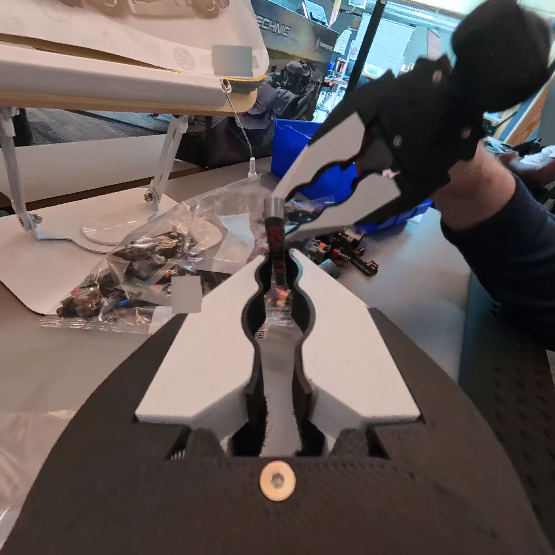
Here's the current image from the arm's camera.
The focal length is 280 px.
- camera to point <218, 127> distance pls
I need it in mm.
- approx. 527 millimetres
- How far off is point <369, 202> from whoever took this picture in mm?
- approx. 218 millimetres
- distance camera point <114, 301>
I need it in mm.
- approx. 249 millimetres
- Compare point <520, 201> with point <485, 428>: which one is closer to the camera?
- point <485, 428>
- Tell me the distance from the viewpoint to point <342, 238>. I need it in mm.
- approx. 398 millimetres
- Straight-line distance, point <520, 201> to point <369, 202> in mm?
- approx. 187 millimetres
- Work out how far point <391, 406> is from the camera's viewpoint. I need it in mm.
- approx. 64 millimetres
